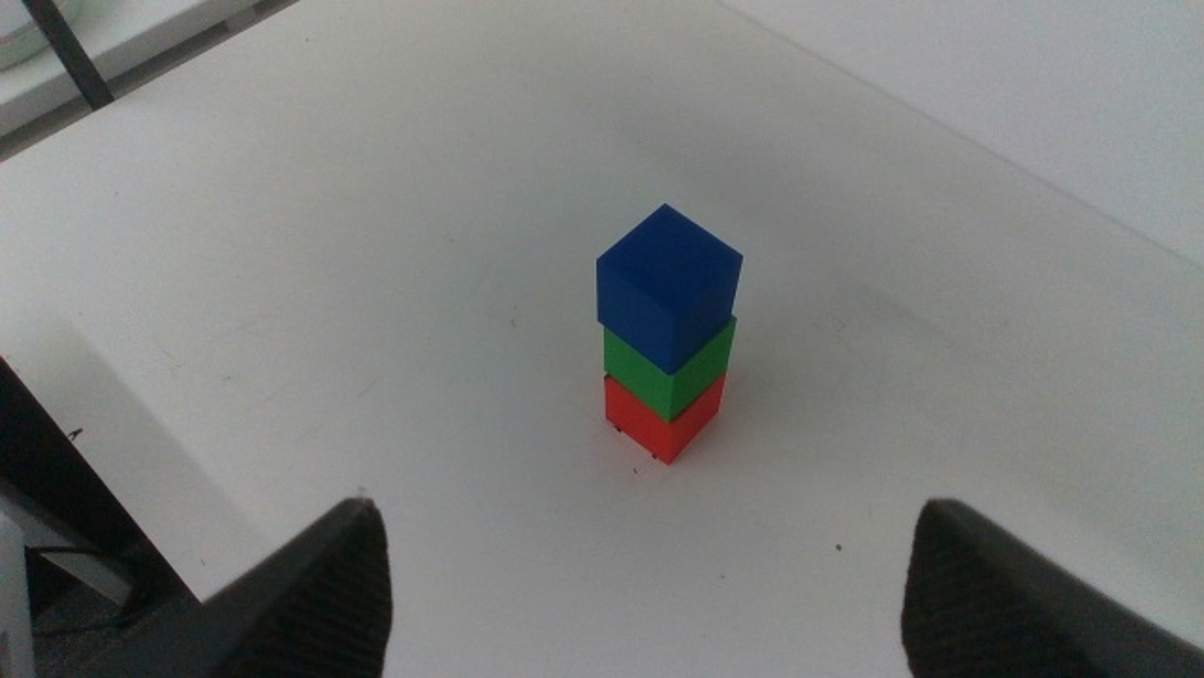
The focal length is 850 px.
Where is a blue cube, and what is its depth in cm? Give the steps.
Pixel: (670, 266)
Opposite edges: (613, 245), (721, 328)
Size in the image = sqrt((721 - 613)^2 + (328 - 245)^2) = 136 px
Real size: about 6.9 cm
Distance from the camera = focal length * real size / size in the image = 850 * 6.9 / 136 = 43.1 cm
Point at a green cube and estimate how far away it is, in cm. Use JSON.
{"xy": [666, 392], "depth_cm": 43.5}
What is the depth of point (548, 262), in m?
0.58
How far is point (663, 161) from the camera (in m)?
0.63
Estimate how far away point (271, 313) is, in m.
0.56
